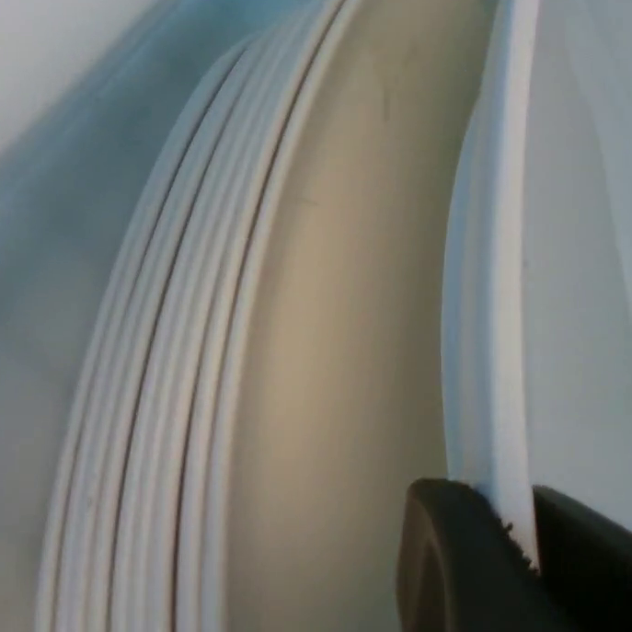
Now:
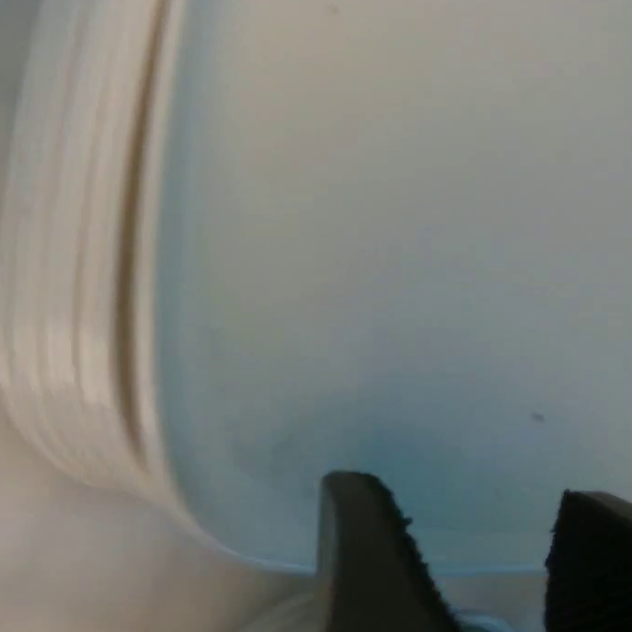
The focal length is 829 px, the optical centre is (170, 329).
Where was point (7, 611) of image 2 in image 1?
out of view
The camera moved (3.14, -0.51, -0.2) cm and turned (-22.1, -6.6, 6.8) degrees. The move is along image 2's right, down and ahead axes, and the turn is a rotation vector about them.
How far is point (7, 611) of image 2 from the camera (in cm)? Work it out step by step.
Same point in image 1: out of view, so can't triangulate
Depth ≈ 21.9 cm
